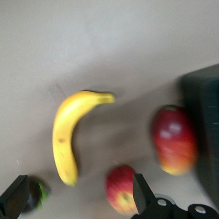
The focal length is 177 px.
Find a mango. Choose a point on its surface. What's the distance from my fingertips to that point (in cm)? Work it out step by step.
Where the fingertips would meet: at (82, 178), depth ~ 16.4 cm
Mango: at (173, 138), depth ~ 26.9 cm
Ahead = object depth - fingertip depth = 26.9 - 16.4 = 10.5 cm
Right of the fingertips ~ 13.4 cm
Down from the fingertips ~ -2.0 cm
Total distance = sqrt(ahead**2 + right**2 + down**2) = sqrt(10.5**2 + 13.4**2 + (-2.0)**2) = 17.1 cm
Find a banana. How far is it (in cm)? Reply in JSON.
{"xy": [65, 137], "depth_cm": 29.3}
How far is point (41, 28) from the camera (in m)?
0.277
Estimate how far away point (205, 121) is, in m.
0.225
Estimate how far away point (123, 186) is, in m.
0.296
